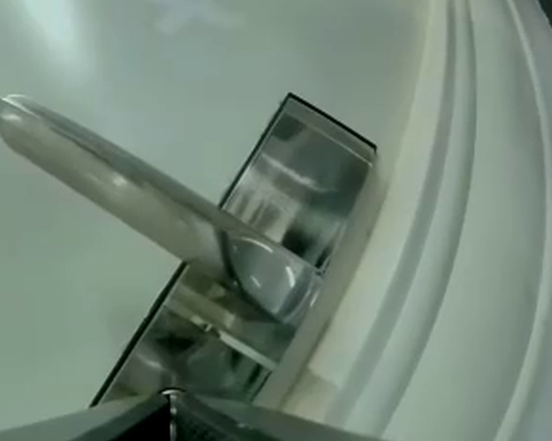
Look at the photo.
- Nearer to camera: the lever handle located at (118, 186), or the point at (208, 158)?
A) the point at (208, 158)
B) the lever handle located at (118, 186)
- B
- Depth of the point at (373, 188) from the viewer?
A) 0.10m
B) 0.19m
- B
- Need depth of the point at (101, 8) from the camera.
A) 0.18m
B) 0.33m
- A
